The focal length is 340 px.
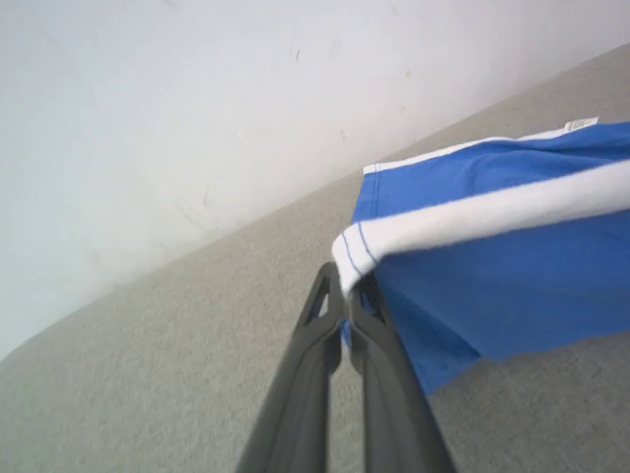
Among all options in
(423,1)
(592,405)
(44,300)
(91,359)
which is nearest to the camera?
(592,405)

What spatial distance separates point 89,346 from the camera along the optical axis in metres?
0.356

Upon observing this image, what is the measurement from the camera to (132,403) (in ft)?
0.917

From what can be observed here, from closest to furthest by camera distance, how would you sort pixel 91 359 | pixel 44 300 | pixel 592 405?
pixel 592 405 → pixel 91 359 → pixel 44 300

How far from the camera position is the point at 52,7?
12.37 inches

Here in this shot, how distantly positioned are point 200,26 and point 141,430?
36.7 centimetres

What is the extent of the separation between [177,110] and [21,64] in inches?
5.42

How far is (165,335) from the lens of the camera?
1.061 ft

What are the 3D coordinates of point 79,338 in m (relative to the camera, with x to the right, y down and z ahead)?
(-0.238, 0.103, 0.375)

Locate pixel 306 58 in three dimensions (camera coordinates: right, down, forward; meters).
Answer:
(-0.011, -0.213, 0.405)

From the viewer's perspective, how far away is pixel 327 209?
36.6 centimetres

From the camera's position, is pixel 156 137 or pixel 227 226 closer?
pixel 156 137

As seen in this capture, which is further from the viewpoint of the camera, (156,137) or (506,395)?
(156,137)

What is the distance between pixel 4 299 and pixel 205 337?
345mm

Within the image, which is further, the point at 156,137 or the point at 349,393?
the point at 156,137

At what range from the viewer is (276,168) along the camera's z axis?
1.563 feet

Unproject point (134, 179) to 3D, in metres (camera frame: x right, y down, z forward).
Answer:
(-0.213, -0.068, 0.429)

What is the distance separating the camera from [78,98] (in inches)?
14.29

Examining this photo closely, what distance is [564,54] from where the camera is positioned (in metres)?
0.512

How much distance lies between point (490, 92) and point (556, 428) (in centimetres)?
50.7

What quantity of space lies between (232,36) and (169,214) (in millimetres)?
234

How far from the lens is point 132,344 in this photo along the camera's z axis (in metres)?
0.333

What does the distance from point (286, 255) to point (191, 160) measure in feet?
0.637
